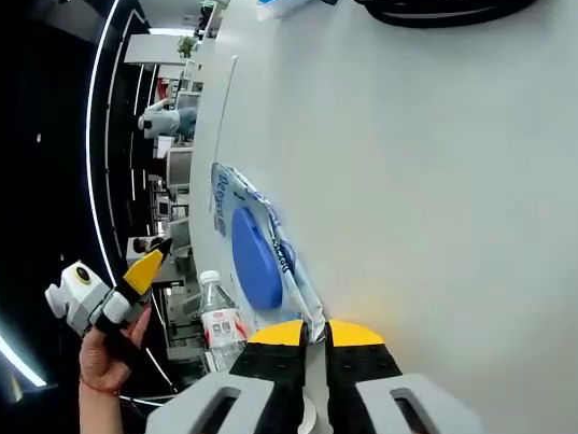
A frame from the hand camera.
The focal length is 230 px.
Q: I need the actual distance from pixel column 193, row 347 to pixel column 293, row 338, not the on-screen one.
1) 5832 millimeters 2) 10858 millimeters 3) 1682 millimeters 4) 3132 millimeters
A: 1
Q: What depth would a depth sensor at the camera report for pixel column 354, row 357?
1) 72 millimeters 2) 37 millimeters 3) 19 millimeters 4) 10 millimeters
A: 1
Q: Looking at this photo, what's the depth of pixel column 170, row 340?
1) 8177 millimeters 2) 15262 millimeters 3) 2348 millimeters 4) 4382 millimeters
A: 4
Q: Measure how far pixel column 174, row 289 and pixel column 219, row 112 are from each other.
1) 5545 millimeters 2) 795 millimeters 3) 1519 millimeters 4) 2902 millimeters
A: 1
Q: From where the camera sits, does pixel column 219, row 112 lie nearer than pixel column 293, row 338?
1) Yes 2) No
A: 2
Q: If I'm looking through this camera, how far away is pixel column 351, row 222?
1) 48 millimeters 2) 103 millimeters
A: 2
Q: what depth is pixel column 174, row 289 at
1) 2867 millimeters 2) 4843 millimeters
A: 2
